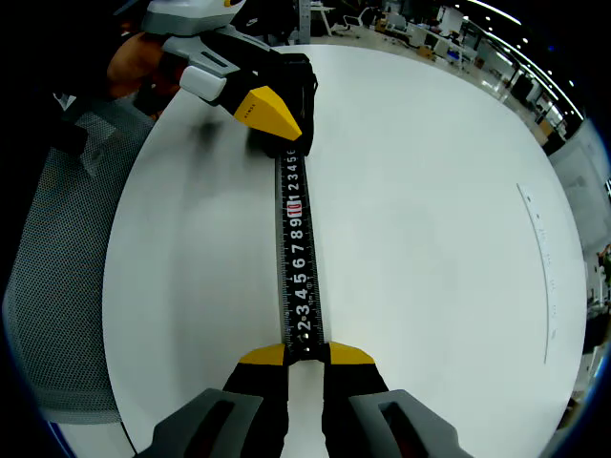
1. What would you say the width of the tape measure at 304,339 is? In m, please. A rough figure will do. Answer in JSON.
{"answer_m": 0.02}
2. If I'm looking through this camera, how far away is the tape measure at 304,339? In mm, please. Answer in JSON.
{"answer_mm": 106}
